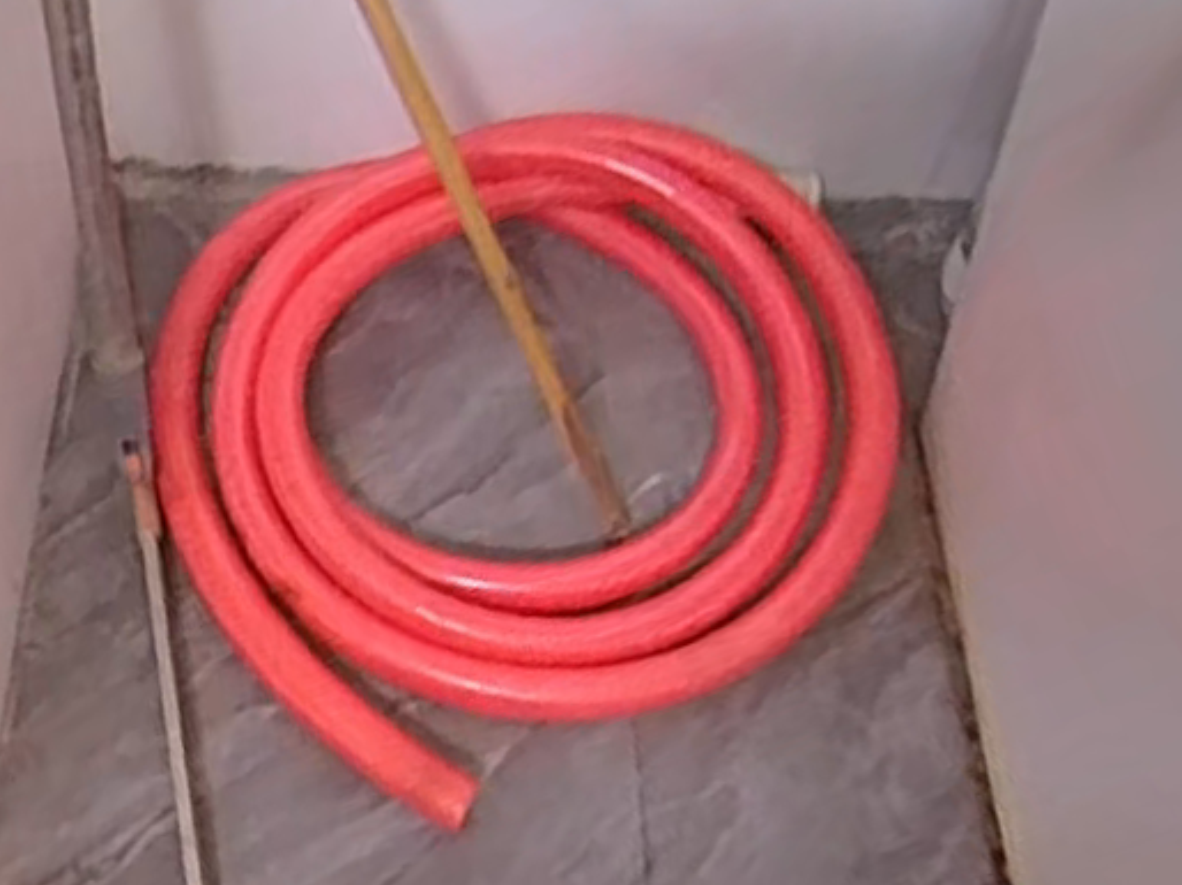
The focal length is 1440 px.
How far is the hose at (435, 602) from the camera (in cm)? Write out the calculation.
Opposite edges: (196, 589), (850, 250)
True size ~ 39.4 cm
Size in pixels = sqrt((850 - 196)**2 + (589 - 250)**2) = 737 px
Depth = focal length * true size / size in pixels = 1440 * 39.4 / 737 = 77.0 cm
